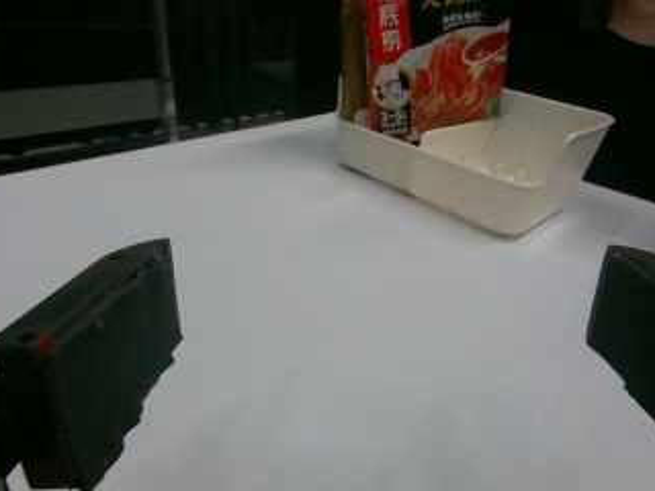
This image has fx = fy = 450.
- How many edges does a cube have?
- 12 edges
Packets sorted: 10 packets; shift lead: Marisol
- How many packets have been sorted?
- 10 packets
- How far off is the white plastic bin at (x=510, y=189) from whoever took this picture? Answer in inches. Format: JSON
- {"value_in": 13.4}
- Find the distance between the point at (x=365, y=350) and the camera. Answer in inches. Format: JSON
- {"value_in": 9.7}
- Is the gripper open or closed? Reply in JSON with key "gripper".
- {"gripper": "open"}
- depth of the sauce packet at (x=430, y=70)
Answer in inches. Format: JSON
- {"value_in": 16.1}
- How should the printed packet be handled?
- Grip it gently so that it doesn't get crushed or burst.
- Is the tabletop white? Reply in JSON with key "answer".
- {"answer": "yes"}
